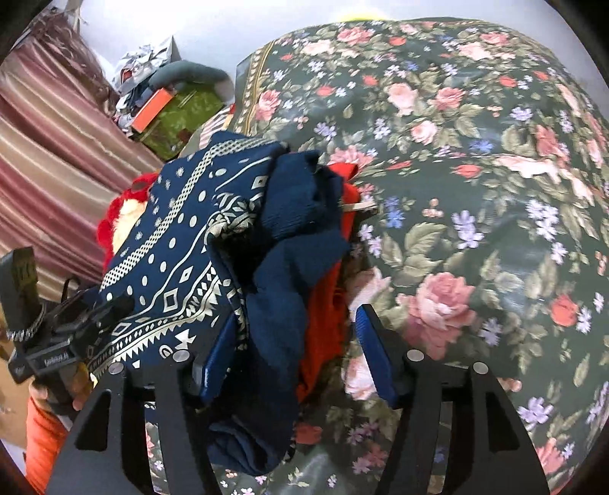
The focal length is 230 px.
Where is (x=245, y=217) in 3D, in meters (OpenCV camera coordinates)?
(-0.027, -0.018, 0.119)

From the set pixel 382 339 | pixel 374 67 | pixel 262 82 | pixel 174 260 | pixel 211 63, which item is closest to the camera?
pixel 382 339

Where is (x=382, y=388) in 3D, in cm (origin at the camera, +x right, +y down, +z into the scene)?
(3.0, 4.9, 7.0)

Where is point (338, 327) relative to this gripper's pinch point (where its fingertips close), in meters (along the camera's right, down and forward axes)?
(0.026, 0.013, 0.018)

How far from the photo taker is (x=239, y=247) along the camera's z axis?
0.408 ft

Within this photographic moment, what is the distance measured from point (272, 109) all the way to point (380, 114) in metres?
0.143

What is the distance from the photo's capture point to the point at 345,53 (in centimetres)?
24.5

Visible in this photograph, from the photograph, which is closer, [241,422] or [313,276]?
[241,422]

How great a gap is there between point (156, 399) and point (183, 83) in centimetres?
152.3

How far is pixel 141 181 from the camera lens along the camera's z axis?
17.15 inches

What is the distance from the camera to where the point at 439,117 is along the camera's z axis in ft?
0.613

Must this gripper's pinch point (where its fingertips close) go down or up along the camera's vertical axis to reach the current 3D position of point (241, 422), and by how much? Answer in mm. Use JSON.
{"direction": "down", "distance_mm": 42}

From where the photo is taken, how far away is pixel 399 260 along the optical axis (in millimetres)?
144

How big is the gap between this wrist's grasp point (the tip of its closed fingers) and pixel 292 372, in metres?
0.036

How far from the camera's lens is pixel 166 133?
3.578ft

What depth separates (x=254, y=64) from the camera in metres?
0.302

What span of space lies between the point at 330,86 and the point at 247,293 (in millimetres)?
281

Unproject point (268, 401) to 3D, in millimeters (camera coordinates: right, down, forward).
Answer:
(-13, 71, 94)

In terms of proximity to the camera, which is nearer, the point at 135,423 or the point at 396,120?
the point at 135,423

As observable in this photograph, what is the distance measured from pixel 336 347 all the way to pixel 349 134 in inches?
9.45

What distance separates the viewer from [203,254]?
13.6cm

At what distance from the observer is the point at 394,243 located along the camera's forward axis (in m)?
0.152

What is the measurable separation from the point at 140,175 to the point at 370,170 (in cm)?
171.2

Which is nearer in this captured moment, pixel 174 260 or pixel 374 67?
pixel 174 260

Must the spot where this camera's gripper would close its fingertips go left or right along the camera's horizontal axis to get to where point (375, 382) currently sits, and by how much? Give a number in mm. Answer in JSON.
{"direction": "right", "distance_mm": 29}

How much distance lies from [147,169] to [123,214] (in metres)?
1.265

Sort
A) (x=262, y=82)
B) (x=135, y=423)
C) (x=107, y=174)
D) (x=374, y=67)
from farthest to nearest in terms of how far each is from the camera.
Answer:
(x=107, y=174) > (x=262, y=82) > (x=374, y=67) > (x=135, y=423)
